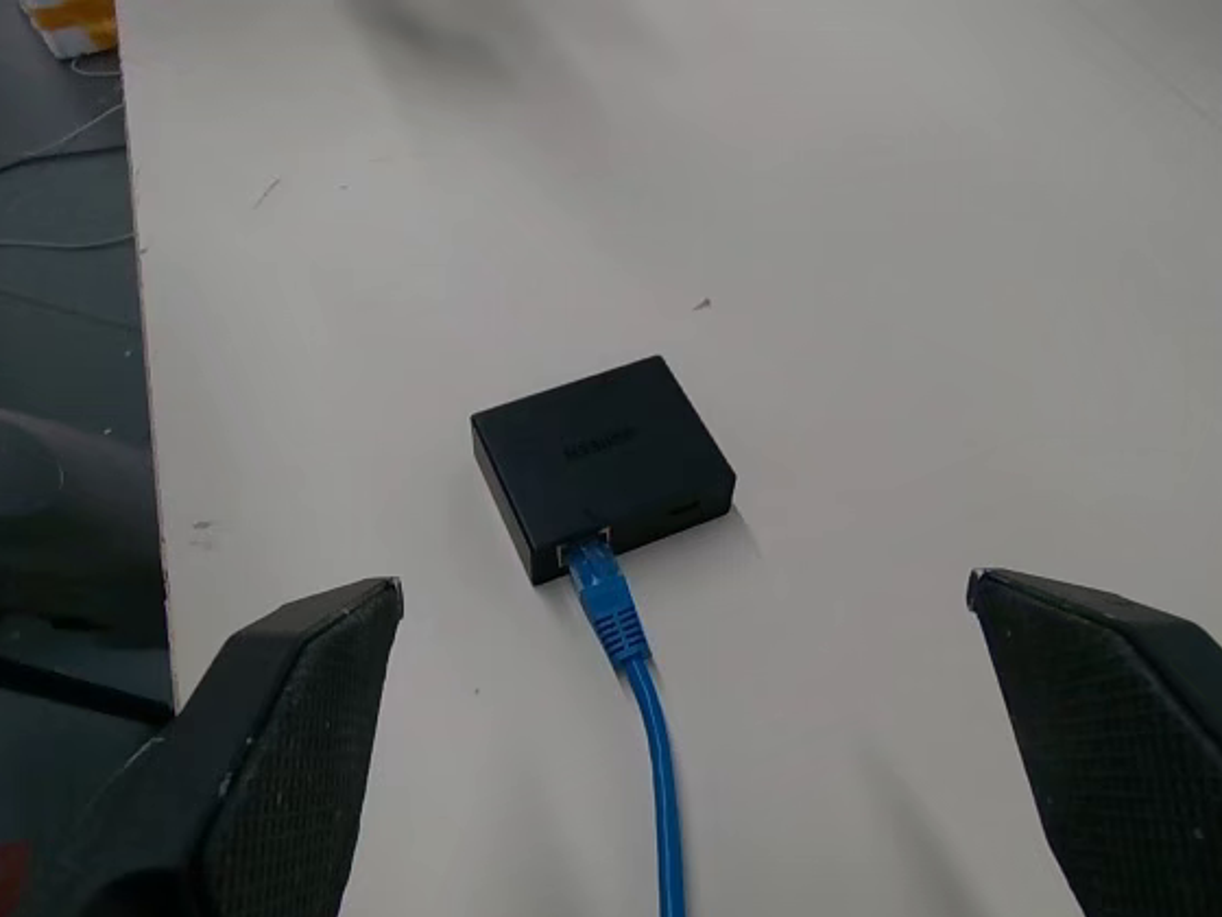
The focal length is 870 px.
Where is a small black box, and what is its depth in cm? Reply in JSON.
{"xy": [609, 453], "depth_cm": 20.8}
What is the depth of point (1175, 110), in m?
0.332
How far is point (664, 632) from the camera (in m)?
0.204
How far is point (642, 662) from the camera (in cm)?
19.2
